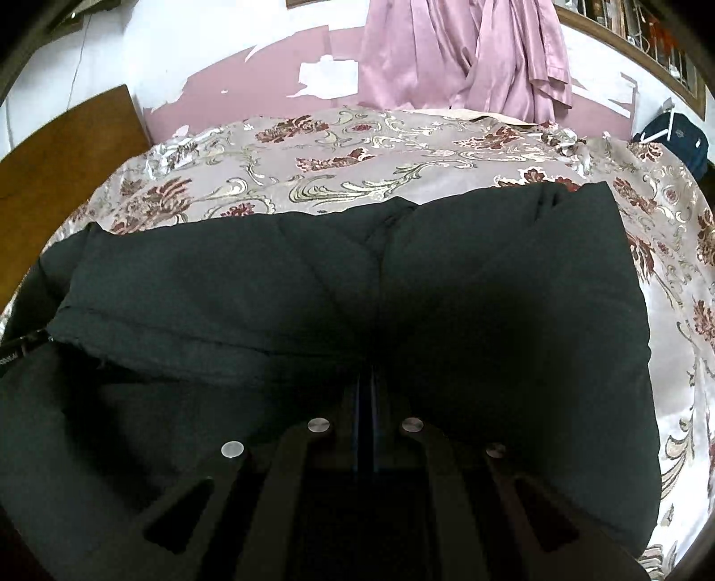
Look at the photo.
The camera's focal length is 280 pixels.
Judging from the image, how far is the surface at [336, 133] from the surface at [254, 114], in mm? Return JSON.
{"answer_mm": 614}
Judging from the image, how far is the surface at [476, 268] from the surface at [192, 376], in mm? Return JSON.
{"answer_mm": 156}
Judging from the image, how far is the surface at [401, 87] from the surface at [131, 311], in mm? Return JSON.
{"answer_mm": 877}
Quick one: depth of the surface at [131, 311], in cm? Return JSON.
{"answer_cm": 12.6}
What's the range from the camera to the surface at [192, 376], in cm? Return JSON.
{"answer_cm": 12.5}
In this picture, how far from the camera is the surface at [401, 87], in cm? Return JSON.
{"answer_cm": 64.2}
